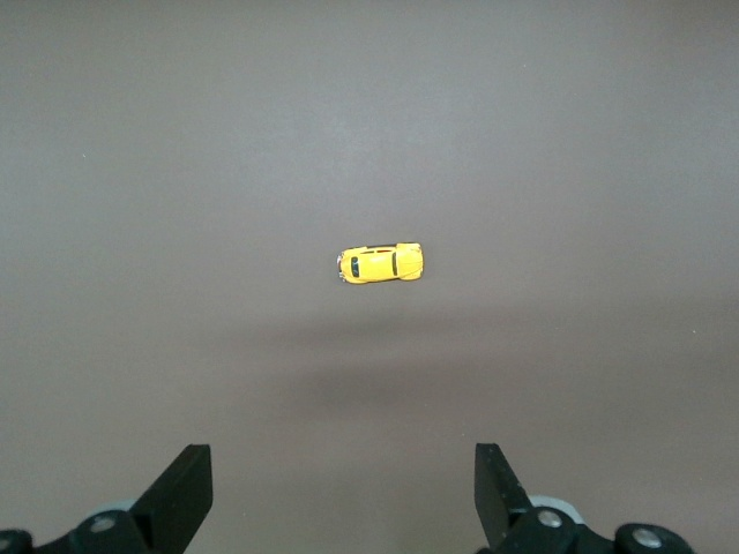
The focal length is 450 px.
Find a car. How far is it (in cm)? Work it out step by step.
Location: (381, 262)
Edge pixels: (337, 266), (423, 260)
Apparent size = √((423 - 337)² + (266 - 260)²) = 86 px
True size ≈ 10.9 cm
Depth = focal length × true size / apparent size = 450 × 10.9 / 86 = 57.0 cm
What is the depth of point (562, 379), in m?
0.62
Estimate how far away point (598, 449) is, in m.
0.63
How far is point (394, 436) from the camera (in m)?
0.63
